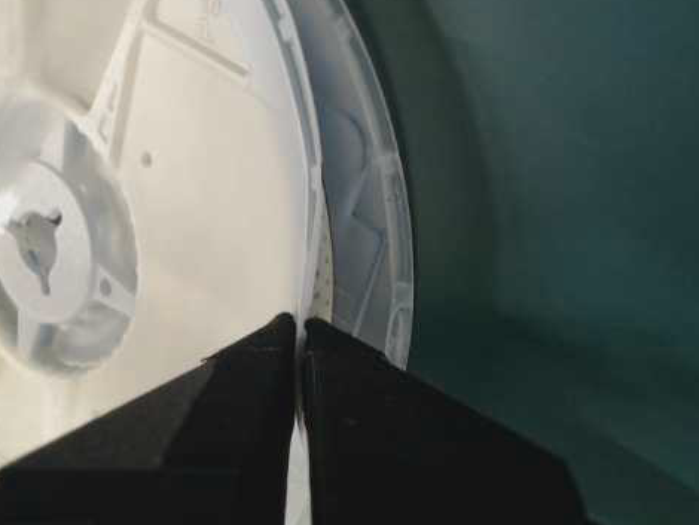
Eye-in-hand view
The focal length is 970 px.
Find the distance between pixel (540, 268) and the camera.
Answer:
Estimated at 14.7 cm.
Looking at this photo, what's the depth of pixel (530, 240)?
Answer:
I'd say 14.8 cm.
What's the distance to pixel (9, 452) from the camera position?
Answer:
I'd say 24.0 cm.
